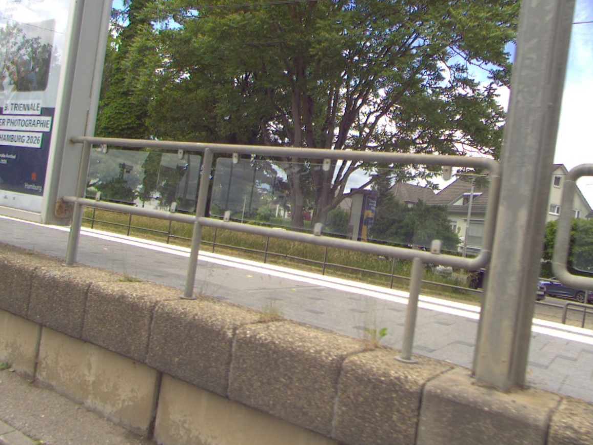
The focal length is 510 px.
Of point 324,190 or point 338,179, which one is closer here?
point 324,190

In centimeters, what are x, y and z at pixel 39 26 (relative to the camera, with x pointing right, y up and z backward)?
(-198, 146, -407)

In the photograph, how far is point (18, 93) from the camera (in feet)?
13.7

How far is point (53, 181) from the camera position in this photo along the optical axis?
381 cm

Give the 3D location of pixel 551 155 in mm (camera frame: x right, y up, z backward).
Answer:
(1055, 265, -2022)

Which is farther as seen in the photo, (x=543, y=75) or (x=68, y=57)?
(x=68, y=57)

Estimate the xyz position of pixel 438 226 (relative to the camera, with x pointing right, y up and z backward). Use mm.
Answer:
(5381, -131, -18820)

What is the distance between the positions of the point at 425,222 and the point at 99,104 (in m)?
16.2

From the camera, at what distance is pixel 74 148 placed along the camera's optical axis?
3.83 m

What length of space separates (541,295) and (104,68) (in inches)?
133

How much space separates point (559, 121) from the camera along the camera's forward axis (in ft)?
6.59

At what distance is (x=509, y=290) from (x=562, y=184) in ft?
1.53

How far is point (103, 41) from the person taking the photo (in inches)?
153

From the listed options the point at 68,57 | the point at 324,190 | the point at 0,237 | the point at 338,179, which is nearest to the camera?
the point at 68,57

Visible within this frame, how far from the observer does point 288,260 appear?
1797cm

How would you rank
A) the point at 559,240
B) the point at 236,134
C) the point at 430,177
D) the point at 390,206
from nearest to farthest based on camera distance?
the point at 559,240 → the point at 430,177 → the point at 236,134 → the point at 390,206

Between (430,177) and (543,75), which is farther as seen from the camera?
(430,177)

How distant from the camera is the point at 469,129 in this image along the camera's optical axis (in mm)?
15923

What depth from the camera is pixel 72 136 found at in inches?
149

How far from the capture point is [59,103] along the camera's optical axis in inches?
148

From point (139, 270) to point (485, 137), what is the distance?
14.4m

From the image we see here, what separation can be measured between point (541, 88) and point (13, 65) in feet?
13.2

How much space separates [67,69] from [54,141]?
0.53 metres
